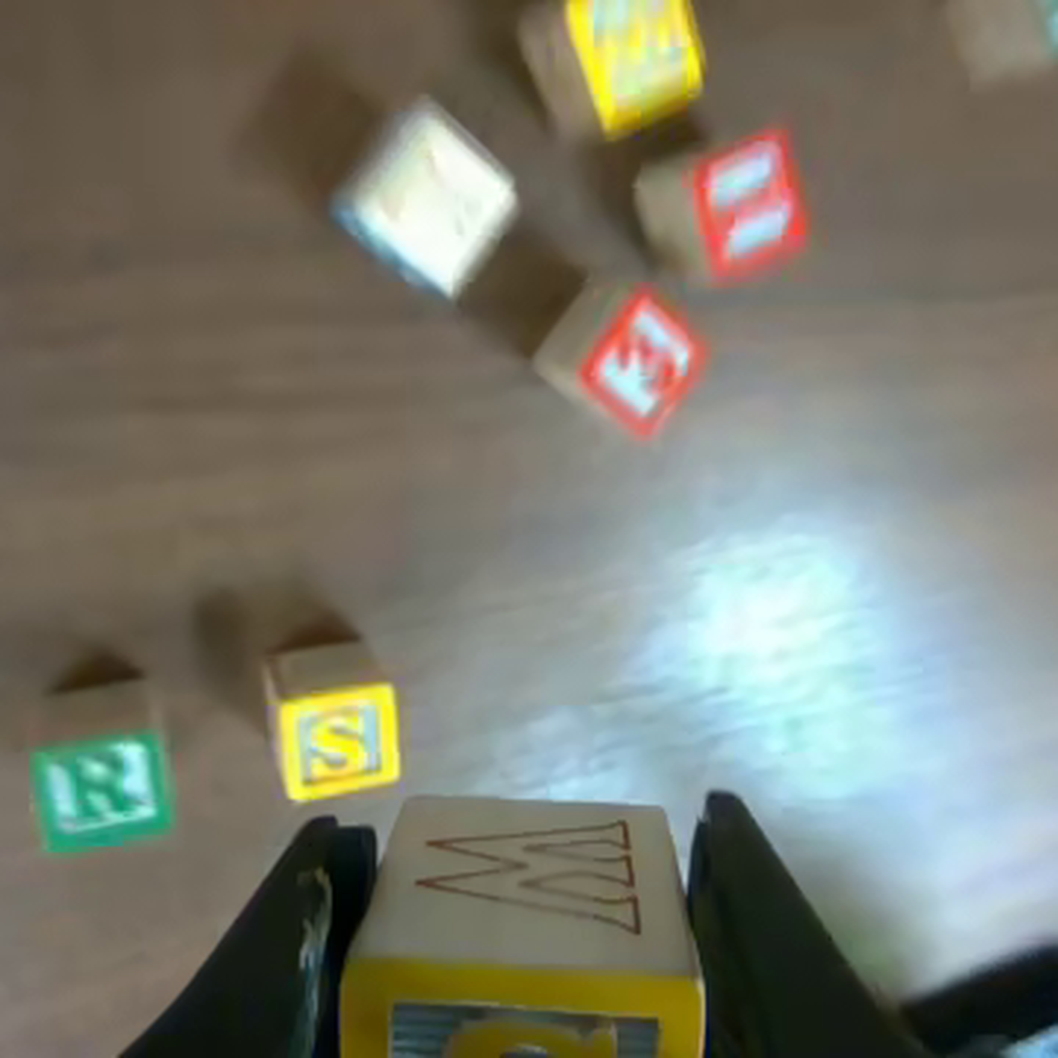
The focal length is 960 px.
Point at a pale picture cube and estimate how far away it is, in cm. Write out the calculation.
Pixel: (430, 201)
Endpoints: (386, 259), (474, 141)
Size in the image = √((474 − 386)² + (259 − 141)²) = 147 px
True size ≈ 3.4 cm
Depth = focal length × true size / size in the image = 960 × 3.4 / 147 = 22.2 cm
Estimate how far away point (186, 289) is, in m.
0.239
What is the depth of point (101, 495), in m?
0.245
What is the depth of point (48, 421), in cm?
23.6
